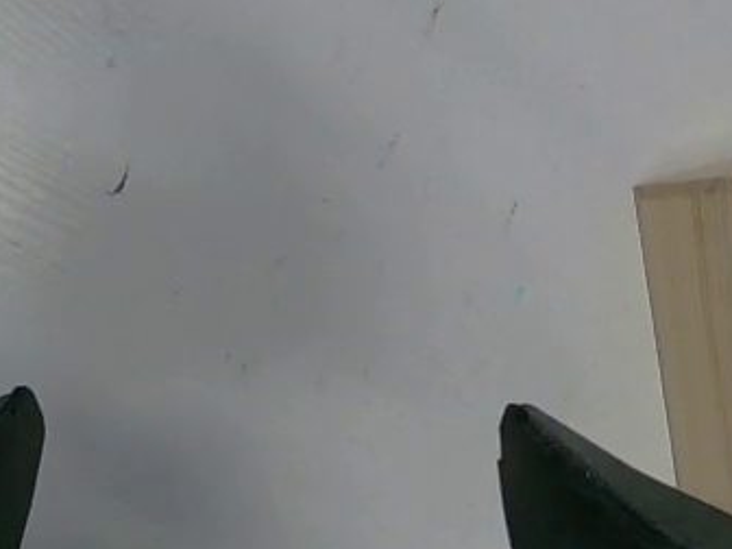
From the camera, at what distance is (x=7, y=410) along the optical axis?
0.129 m

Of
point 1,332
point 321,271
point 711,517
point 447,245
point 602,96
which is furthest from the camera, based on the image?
point 602,96

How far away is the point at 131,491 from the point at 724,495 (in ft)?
0.886

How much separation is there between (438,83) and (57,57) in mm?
150

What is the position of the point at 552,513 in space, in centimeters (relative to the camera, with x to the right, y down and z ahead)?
(2.6, 3.3, 11.9)

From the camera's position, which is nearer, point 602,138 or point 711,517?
point 711,517

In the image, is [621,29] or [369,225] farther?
[621,29]

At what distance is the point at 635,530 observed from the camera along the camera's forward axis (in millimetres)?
91

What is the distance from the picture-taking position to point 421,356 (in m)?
0.349

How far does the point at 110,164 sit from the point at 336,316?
0.336ft

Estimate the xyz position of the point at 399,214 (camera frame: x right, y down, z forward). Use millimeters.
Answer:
(13, -24, 343)

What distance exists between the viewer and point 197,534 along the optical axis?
30.3cm

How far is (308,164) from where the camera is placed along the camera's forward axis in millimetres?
323

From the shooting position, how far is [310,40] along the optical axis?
0.323 m

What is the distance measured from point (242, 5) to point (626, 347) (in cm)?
23.1

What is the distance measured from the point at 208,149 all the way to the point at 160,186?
0.022m

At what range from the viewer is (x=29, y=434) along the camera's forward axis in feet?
0.460

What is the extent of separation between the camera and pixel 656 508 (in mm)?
97

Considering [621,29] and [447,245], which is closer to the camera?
[447,245]

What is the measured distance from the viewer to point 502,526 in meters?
0.370

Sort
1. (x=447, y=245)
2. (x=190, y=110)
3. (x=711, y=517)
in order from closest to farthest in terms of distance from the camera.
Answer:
(x=711, y=517) < (x=190, y=110) < (x=447, y=245)

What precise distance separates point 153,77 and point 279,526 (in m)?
0.171

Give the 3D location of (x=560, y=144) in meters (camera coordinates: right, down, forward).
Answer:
(0.085, -0.056, 0.383)
